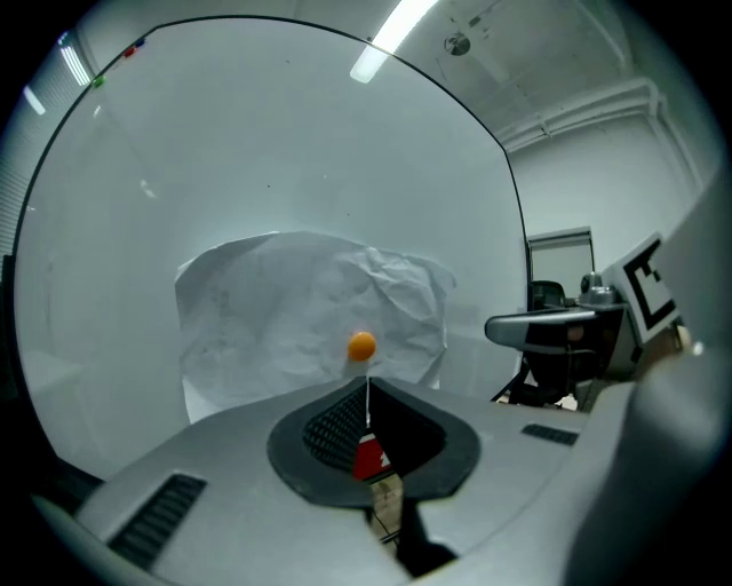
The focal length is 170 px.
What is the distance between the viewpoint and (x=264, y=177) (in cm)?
12.9

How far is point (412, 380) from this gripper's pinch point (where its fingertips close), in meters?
0.126

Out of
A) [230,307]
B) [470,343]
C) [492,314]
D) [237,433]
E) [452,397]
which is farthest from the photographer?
[492,314]

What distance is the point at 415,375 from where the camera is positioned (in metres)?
0.210

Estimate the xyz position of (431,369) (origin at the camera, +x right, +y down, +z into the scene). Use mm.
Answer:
(93, 107, 224)

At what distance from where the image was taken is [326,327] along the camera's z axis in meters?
0.157

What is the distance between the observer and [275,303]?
135 millimetres

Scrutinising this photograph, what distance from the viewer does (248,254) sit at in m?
0.125

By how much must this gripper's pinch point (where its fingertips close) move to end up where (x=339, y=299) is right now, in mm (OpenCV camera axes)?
(-34, -47, 53)

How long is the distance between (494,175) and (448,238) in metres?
0.369

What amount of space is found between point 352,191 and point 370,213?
3.0cm

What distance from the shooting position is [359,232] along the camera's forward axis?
0.573 feet

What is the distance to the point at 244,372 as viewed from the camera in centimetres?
12.1

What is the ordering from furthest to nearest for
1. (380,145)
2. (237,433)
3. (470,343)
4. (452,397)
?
(470,343) > (380,145) > (452,397) > (237,433)

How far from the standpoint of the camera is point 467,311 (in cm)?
26.6

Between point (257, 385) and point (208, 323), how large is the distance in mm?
67

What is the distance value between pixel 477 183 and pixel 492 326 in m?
0.339

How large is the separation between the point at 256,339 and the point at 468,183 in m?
0.425

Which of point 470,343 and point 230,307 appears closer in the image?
point 230,307

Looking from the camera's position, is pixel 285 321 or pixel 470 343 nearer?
pixel 285 321

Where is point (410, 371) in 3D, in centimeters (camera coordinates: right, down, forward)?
(5.6, 10.0, 20.5)

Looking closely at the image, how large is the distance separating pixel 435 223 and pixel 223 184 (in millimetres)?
255

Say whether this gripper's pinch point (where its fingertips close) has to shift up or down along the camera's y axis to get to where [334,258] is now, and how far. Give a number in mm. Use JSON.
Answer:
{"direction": "up", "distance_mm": 87}

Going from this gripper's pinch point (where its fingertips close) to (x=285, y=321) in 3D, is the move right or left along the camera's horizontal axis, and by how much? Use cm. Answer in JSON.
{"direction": "left", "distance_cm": 7.7}

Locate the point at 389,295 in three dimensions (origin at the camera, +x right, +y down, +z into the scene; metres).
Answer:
(0.026, 0.003, 0.189)

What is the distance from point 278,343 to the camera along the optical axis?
0.136 meters

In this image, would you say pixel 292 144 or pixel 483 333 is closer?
pixel 292 144
